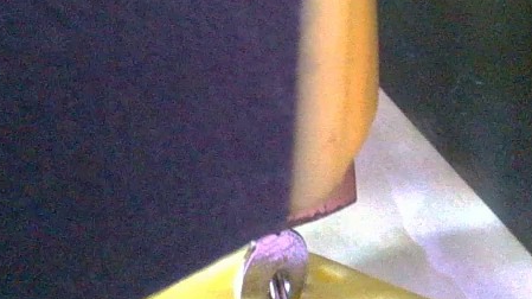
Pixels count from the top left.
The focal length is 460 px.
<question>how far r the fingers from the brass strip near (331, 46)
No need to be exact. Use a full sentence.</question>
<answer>The distance from the fingertips to the brass strip near (331, 46) is 7 cm.</answer>
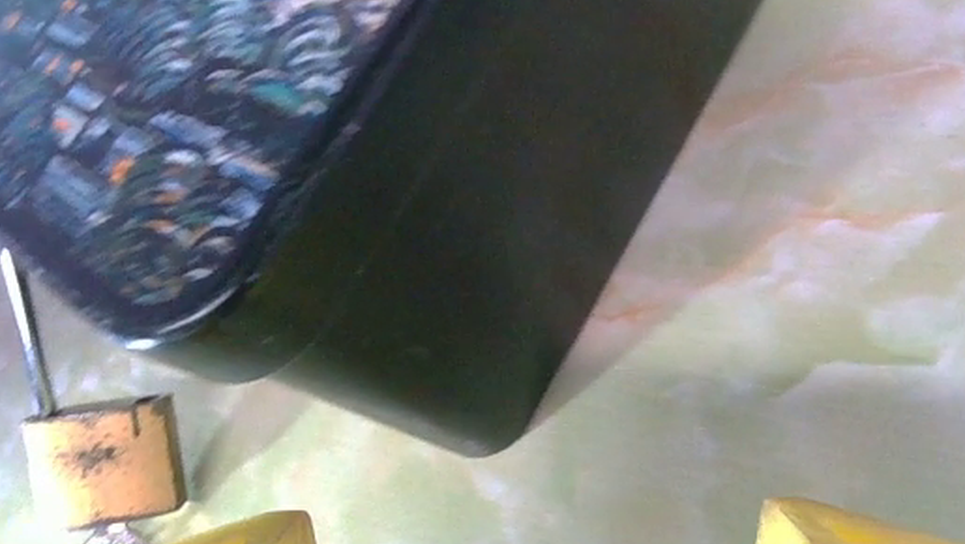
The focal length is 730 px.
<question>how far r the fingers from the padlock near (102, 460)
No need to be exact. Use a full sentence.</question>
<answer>The distance from the fingertips to the padlock near (102, 460) is 12 cm.</answer>
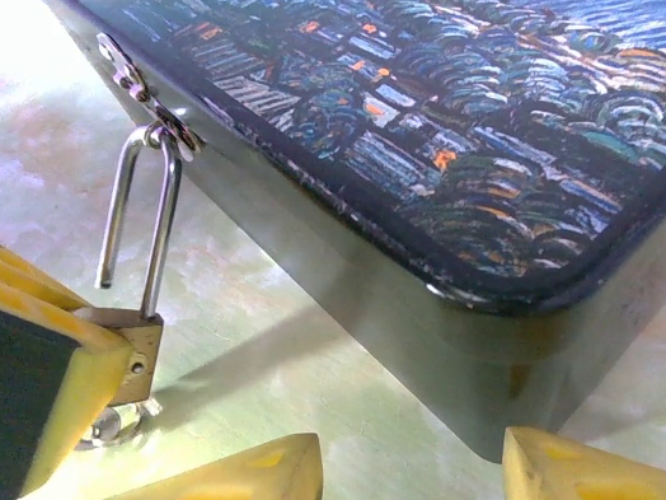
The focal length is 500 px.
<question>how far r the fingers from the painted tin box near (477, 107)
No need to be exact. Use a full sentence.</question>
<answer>The distance from the fingertips to the painted tin box near (477, 107) is 6 cm.</answer>
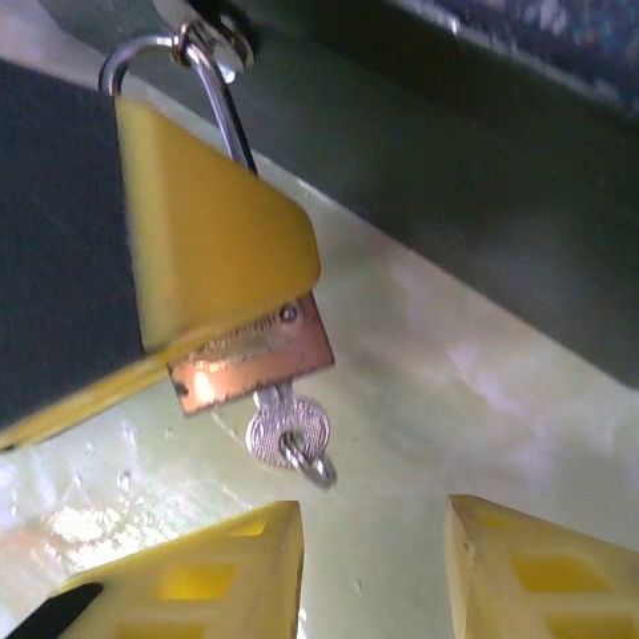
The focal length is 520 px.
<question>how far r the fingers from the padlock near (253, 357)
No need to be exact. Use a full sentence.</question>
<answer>The distance from the fingertips to the padlock near (253, 357) is 4 cm.</answer>
